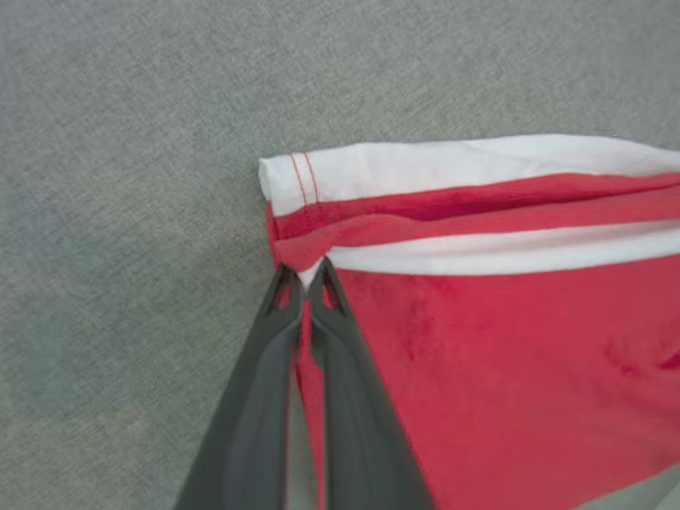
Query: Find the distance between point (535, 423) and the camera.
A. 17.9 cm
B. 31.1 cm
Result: A. 17.9 cm
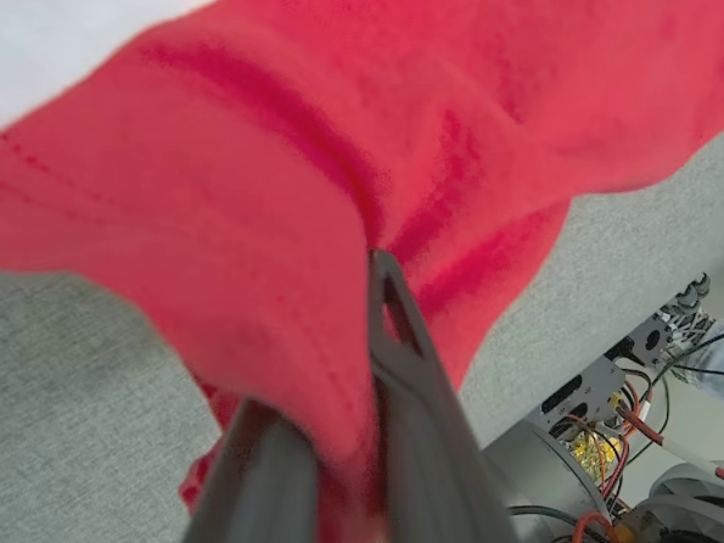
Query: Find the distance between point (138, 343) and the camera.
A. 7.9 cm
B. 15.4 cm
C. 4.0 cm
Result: B. 15.4 cm
